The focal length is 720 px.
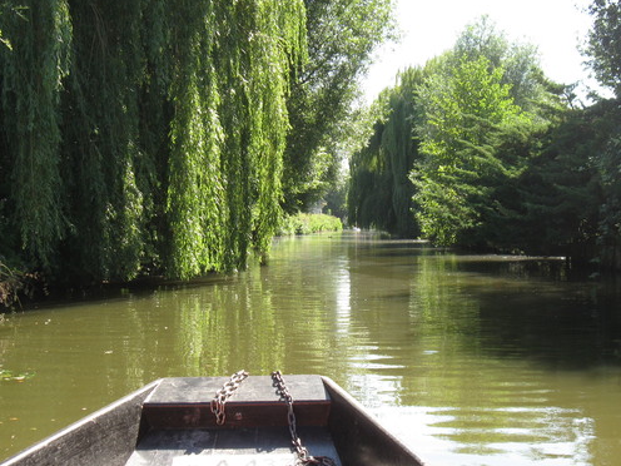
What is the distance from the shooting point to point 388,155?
134 ft

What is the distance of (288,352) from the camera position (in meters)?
7.54

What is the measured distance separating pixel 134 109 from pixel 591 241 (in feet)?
45.8

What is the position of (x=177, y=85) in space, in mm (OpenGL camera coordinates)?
(-2149, 2374, -11757)

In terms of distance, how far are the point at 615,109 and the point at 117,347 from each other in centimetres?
1091

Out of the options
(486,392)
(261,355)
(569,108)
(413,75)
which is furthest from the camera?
(413,75)

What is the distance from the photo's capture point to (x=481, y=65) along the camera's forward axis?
33.8 m

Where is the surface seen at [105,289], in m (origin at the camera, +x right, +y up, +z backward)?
(-3.85, -1.07, -13.78)

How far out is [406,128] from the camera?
39481 millimetres

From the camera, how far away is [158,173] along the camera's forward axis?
502 inches

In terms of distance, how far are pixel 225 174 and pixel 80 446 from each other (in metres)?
10.1

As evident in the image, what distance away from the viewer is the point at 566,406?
212 inches

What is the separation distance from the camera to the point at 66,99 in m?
11.2

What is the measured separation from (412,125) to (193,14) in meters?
28.8

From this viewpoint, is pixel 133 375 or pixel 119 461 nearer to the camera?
pixel 119 461

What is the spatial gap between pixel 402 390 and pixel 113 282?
10.1m

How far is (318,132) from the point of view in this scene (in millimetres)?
23056

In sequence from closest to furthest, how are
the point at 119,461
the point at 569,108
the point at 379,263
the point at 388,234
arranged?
1. the point at 119,461
2. the point at 569,108
3. the point at 379,263
4. the point at 388,234

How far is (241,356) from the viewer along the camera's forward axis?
743 cm

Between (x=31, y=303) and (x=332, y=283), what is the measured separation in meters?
6.17

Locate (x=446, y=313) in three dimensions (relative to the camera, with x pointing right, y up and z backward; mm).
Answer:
(1992, -1183, -10573)

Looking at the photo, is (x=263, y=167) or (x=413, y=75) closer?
(x=263, y=167)

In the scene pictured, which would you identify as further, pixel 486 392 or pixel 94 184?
pixel 94 184
